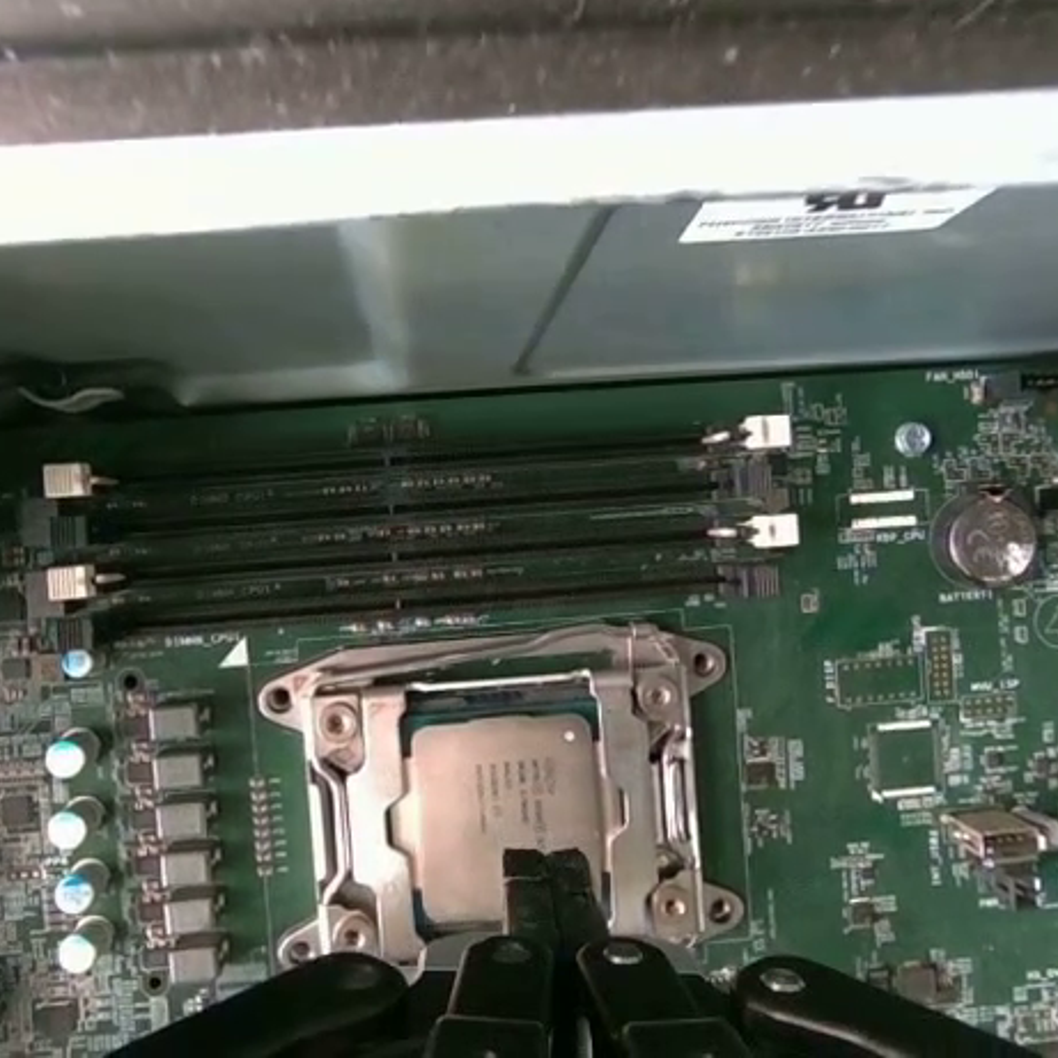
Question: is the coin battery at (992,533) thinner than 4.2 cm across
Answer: Yes.

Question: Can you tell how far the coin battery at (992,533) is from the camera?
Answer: The depth of the coin battery at (992,533) is 20.2 cm.

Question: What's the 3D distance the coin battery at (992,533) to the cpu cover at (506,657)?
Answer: The real-world distance between the coin battery at (992,533) and the cpu cover at (506,657) is approximately 11.2 cm.

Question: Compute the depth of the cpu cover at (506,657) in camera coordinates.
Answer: From the lens, the cpu cover at (506,657) is about 19.9 cm away.

